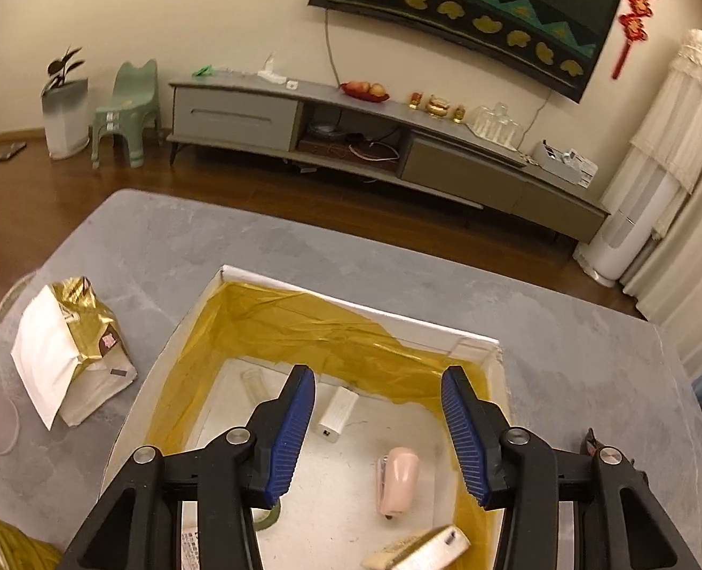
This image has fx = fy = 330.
Which is closest to the camera between the pink stapler @ <399, 479> and the white charger @ <337, 409>? Answer in a sentence.
Answer:
For the pink stapler @ <399, 479> versus the white charger @ <337, 409>, closer to the camera is the pink stapler.
At what distance from the camera does the spot at pixel <641, 145> appear? Answer in a sentence.
Answer:
In this image, the depth of the spot at pixel <641, 145> is roughly 43.6 in.
Depth ordering question: the tissue pack @ <420, 555> in front of the spot at pixel <133, 286> relative to the camera? Reply YES or NO.
Answer:
YES.
What is the distance between the camera and the TV cabinet @ <377, 139>? Answer in a sentence.
Answer:
The camera's distance to the TV cabinet @ <377, 139> comes out to 60.9 in.
Could you check which is nearer to the camera, the spot at pixel <318, 313> or the spot at pixel <638, 221>? Answer in a sentence.
Answer:
Depth-wise, of the spot at pixel <318, 313> and the spot at pixel <638, 221>, the nearer is the spot at pixel <318, 313>.
How far from the white charger @ <337, 409> is the TV cabinet @ <377, 139>? Answer in a sentence.
Answer:
In the real scene, the TV cabinet @ <377, 139> and the white charger @ <337, 409> are separated by 60.7 in, point to point.
depth from camera for the spot at pixel <258, 143>
Answer in a sentence.
Answer:
From the viewpoint of this photo, the spot at pixel <258, 143> is 51.7 in away.
